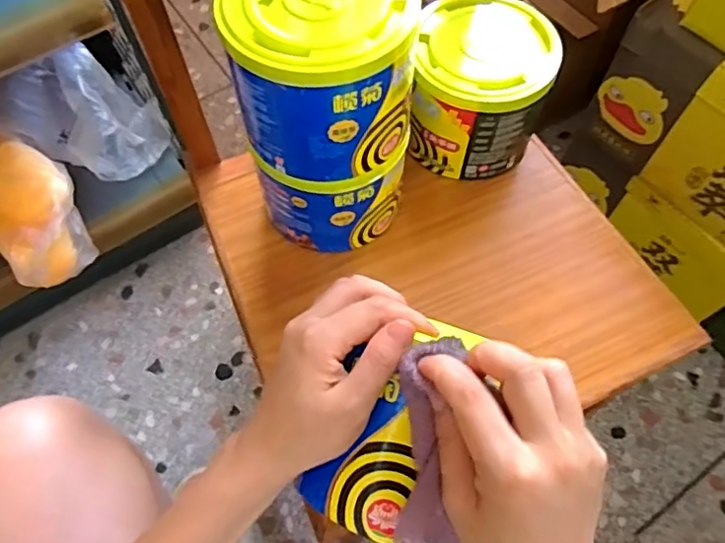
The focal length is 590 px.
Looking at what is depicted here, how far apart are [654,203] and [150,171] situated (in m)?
0.75

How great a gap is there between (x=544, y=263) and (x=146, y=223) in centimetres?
61.2

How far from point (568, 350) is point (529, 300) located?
0.06 m

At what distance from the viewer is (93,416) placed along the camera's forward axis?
0.50m

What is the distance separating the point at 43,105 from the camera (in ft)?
2.81

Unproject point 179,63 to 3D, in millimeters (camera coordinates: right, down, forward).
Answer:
(-156, -179, 493)

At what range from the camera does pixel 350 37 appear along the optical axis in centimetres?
36.7

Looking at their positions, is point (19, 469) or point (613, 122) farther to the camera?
point (613, 122)

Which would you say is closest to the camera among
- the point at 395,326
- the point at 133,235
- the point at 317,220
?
the point at 395,326

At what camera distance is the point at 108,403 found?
3.013ft

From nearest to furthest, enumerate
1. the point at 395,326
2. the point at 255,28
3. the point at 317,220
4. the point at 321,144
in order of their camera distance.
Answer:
the point at 395,326, the point at 255,28, the point at 321,144, the point at 317,220

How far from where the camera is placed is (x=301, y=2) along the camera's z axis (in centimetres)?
38.0

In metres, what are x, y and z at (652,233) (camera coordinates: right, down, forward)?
(0.429, -0.061, 0.886)

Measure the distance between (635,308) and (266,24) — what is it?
0.39m

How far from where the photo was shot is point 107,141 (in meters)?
0.92

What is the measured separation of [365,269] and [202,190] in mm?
188

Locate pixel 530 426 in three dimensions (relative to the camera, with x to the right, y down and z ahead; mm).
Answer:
(78, 71, 285)

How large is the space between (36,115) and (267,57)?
65.2cm

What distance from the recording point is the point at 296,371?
33.3 cm

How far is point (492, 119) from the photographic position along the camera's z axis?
1.685 ft

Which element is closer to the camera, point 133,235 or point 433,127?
point 433,127

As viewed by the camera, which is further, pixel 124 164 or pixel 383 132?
pixel 124 164

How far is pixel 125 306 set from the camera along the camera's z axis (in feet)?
3.21
